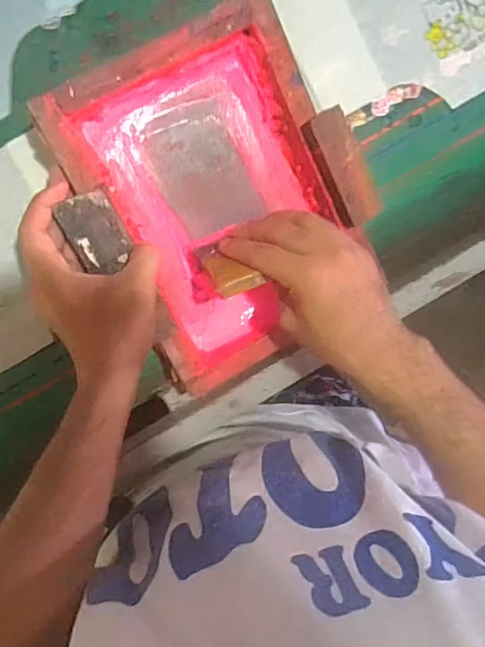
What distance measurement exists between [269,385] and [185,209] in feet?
0.623

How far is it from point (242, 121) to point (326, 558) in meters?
0.356

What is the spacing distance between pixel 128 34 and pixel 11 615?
1.513ft

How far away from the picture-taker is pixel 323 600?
24.0 cm

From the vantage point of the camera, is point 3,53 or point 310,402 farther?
point 310,402

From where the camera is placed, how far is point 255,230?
414 mm

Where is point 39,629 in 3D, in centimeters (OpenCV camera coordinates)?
(-13.0, 19.6, 32.8)

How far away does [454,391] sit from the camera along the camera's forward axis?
0.369 meters

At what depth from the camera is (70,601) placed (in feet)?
1.114

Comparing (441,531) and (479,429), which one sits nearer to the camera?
(441,531)

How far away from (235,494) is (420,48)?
43.6 cm

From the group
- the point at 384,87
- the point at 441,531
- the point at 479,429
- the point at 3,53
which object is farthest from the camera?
the point at 384,87

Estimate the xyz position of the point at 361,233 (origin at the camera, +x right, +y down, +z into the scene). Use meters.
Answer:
(0.106, -0.081, 0.464)

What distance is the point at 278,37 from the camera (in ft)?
1.356

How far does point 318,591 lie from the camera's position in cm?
24.8

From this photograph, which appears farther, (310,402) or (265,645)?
(310,402)

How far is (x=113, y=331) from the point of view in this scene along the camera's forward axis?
370 mm

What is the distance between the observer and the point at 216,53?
0.425 m

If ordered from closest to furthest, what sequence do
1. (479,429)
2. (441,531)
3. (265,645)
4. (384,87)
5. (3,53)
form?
(265,645) < (441,531) < (479,429) < (3,53) < (384,87)

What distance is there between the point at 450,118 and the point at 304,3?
17.3 cm

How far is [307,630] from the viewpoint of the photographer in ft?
0.742

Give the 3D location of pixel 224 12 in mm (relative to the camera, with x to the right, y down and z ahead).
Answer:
(-14, -238, 396)

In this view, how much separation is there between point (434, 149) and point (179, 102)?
0.246 m
